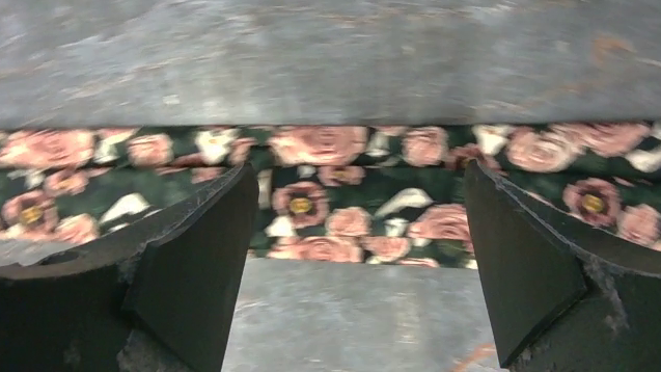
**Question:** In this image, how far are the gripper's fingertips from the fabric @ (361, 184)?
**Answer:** 6.6 cm

